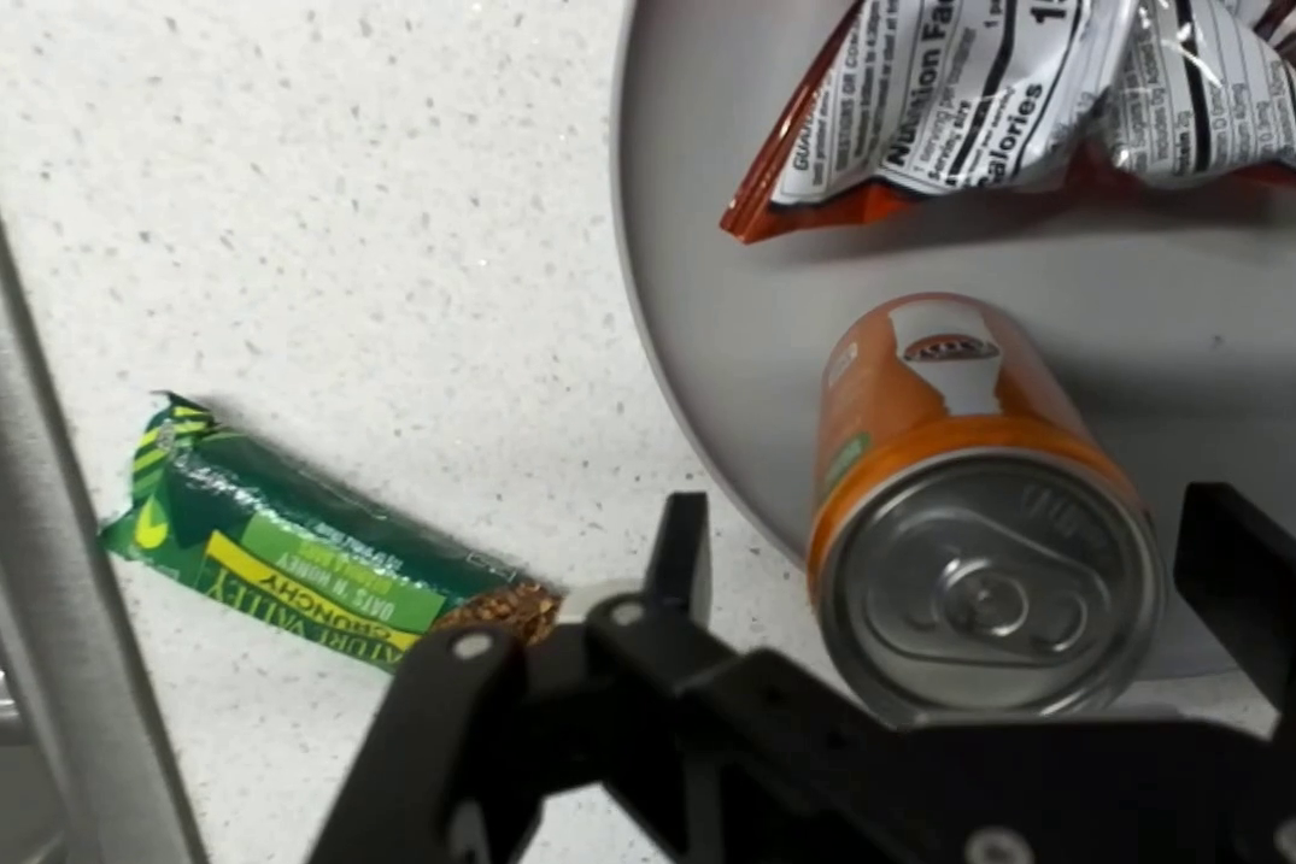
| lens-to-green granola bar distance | 23 cm |
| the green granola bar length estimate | 9 cm |
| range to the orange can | 14 cm |
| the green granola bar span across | 4 cm |
